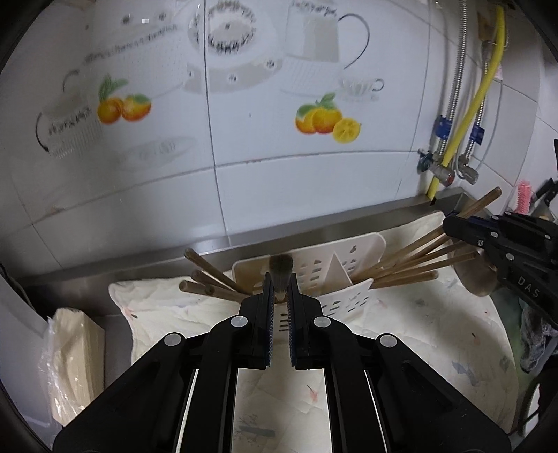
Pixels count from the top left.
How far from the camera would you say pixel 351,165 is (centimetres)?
Close to 30.5 cm.
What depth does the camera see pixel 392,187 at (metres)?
I'd say 0.369 m.
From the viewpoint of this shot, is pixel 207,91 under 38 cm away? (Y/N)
Y.
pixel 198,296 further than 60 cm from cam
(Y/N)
N.
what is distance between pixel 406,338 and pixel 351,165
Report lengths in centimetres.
Around 30.5 cm.
